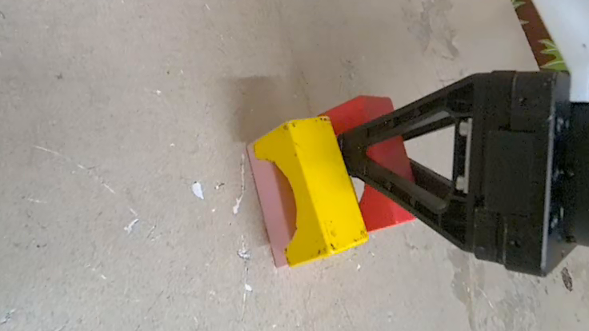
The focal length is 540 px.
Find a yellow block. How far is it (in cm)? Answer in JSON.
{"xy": [296, 146], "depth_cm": 23.9}
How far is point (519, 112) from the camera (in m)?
0.187
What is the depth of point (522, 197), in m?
0.186
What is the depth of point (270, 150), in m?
0.251
